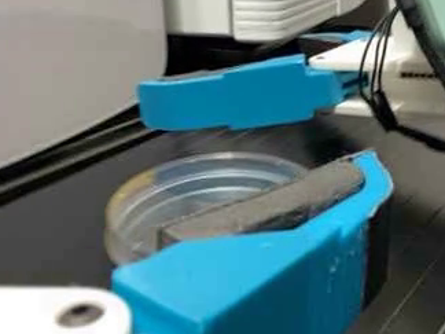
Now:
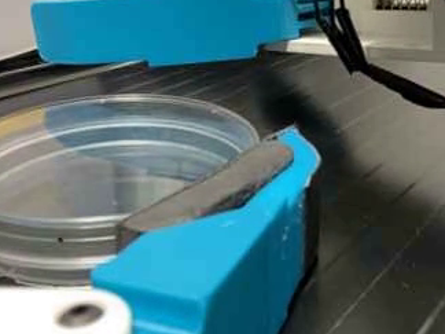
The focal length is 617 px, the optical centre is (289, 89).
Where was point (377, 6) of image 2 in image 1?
[402, 75]
